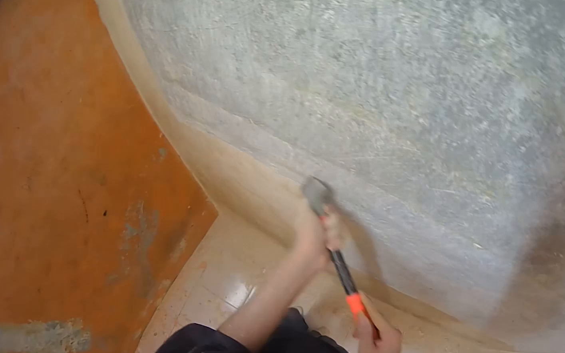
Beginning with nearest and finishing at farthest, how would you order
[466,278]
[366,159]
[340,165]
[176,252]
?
[366,159] → [340,165] → [466,278] → [176,252]

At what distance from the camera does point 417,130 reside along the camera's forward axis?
192mm

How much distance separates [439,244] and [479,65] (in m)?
0.310

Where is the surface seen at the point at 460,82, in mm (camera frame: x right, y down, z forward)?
(121, -70, 130)

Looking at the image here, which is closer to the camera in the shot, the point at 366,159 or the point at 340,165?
the point at 366,159

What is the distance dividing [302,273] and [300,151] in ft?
0.596

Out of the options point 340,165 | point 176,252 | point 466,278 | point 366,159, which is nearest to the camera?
point 366,159

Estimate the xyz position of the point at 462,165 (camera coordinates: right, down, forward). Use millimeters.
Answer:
(164, -12, 182)

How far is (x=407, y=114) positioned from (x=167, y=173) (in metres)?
0.981

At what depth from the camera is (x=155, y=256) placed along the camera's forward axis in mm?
1110

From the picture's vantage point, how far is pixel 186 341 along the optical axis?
276 mm

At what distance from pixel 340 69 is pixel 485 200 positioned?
0.650 ft

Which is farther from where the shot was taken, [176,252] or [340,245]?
[176,252]

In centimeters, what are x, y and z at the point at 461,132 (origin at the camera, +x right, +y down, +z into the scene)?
(14.4, -3.9, 16.0)

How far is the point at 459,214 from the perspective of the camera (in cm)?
23.7

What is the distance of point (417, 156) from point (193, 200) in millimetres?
1211

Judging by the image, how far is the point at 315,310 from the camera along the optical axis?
1.282 meters

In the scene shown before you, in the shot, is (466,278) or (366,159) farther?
(466,278)

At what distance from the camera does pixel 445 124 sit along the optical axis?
0.544 ft

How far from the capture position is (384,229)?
401mm

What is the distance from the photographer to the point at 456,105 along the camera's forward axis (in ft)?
0.479

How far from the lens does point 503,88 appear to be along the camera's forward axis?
106 mm

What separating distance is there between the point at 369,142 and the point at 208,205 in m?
1.294
